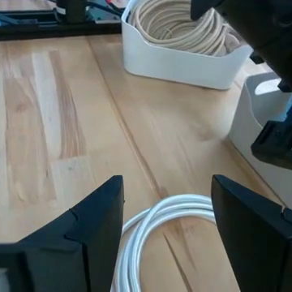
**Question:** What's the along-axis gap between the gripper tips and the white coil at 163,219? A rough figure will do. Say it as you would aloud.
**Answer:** Eleven centimetres

